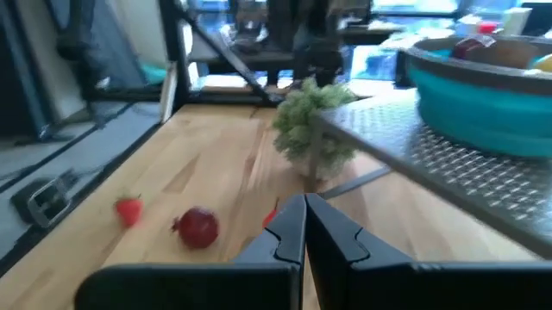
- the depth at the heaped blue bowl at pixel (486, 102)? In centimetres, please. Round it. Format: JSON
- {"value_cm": 21}
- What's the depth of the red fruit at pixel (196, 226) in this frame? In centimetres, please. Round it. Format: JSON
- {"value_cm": 31}
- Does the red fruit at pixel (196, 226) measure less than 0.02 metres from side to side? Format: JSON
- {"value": false}
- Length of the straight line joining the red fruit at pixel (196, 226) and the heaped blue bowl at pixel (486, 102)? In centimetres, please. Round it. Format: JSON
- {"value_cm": 29}
